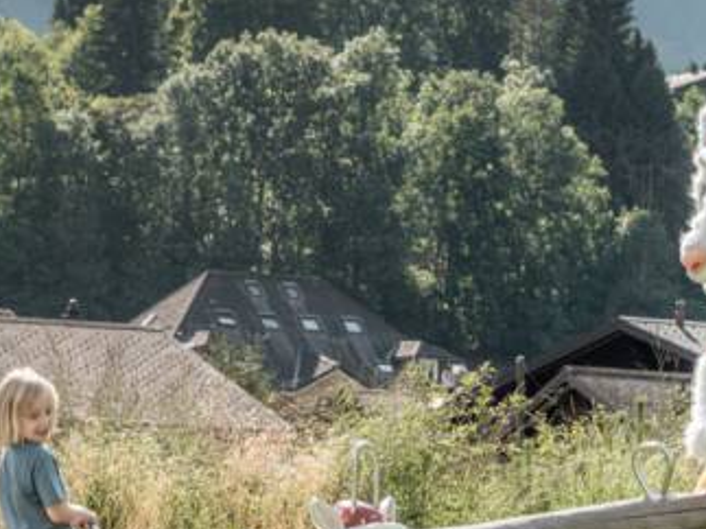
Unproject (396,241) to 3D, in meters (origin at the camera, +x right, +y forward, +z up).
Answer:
(1.30, 78.15, 0.68)

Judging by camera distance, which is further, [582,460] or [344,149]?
[344,149]

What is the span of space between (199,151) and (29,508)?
69.2 meters

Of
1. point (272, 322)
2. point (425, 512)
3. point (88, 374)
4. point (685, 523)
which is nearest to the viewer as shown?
point (685, 523)

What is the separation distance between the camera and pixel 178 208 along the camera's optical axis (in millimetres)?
79038

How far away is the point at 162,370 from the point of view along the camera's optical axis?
2969 centimetres

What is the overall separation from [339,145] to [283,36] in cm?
421

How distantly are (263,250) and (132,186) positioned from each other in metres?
4.43

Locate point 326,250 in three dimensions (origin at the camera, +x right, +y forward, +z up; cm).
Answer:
(-78, 7841, 42)

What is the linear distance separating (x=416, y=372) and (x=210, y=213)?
62.1 meters

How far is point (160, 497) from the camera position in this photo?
14.0 meters

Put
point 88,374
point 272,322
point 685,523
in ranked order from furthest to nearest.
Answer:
point 272,322
point 88,374
point 685,523

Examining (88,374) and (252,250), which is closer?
(88,374)

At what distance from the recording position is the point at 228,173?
78.2 m

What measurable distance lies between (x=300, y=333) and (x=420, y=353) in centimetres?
426

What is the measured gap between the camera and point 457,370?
63.9ft

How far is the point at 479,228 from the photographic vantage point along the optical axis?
255 feet

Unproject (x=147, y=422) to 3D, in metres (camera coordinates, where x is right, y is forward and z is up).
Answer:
(-1.24, 15.88, -0.96)

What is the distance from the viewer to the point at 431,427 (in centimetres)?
1576

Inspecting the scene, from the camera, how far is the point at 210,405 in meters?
18.1

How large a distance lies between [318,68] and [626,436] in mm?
62475

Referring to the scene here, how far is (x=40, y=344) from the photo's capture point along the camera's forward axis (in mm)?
29684

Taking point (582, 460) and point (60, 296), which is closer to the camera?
point (582, 460)
